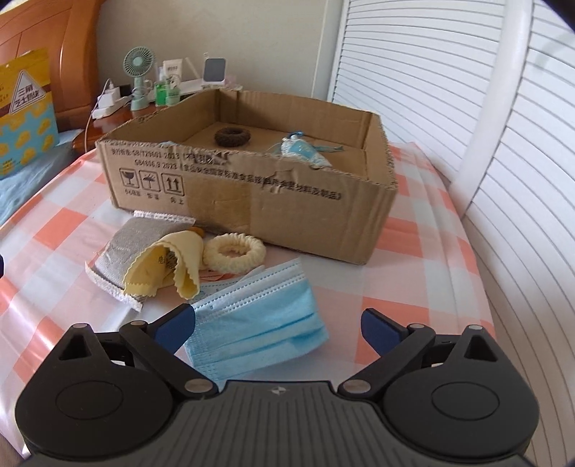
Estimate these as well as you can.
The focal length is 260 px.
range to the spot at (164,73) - 576mm
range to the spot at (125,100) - 706mm
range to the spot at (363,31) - 587mm
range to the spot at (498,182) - 256mm
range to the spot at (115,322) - 155mm
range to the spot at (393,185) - 165mm
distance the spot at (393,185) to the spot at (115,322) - 212mm
